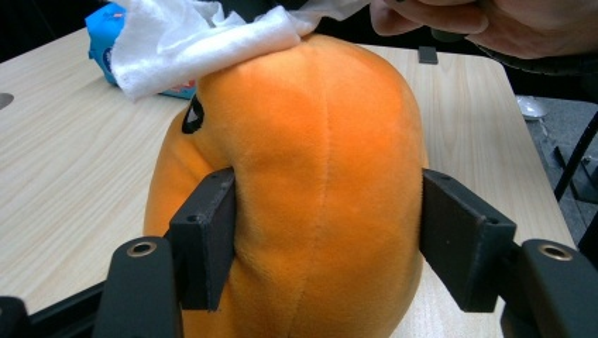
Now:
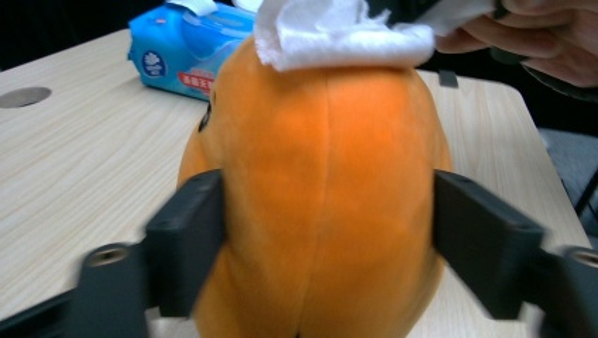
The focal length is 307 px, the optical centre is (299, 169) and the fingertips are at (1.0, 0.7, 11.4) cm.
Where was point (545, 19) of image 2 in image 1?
out of view
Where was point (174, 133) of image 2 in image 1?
[140, 133]
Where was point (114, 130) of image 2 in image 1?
[79, 133]
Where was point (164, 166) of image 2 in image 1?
[129, 170]
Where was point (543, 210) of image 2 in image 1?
[519, 191]
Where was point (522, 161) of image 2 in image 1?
[501, 139]
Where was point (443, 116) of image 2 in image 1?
[421, 95]
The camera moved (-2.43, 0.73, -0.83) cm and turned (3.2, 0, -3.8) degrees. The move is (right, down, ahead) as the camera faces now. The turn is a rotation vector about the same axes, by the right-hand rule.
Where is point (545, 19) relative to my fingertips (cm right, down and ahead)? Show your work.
Match in image 1: out of view, so can't triangulate
Depth by eye ≈ 14.4 cm
Right of the camera ≈ 11.7 cm
Down from the camera ≈ -7.1 cm
From the fingertips = (right, down, depth) − fingertips = (11.7, -7.1, 14.4) − (1.0, 0.7, 11.4) = (10.7, -7.8, 3.0) cm
Between the fingers? no
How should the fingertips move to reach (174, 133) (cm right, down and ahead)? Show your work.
Match in image 1: (140, 133)
Lens distortion: small
Without the rotation = (140, 133) rotated by (-3.2, 0, 3.8) degrees = (143, 140)
Disparity in x = 143 − 174 = -31 px
Pixels from centre = 143 − 299 = -156 px
Depth = (focal length × move right − pixels from centre × move ahead) / disparity = (307 × (-2.43) − (-156) × (-0.83)) / (-31) = (-746.01 − 129.48) / (-31) = -875.49 / (-31) = 28.2 cm
Right of the camera = (x − centre x) × depth / focal length = (174 − 299) × 28.2 / 307 = -11.5 cm
Down from the camera = (y − centre y) × depth / focal length = (133 − 169) × 28.2 / 307 = -3.3 cm
From the fingertips = (right, down, depth) − fingertips = (-11.5, -3.3, 28.2) − (1.0, 0.7, 11.4) = (-12.5, -4.0, 16.8) cm
Between the fingers? no
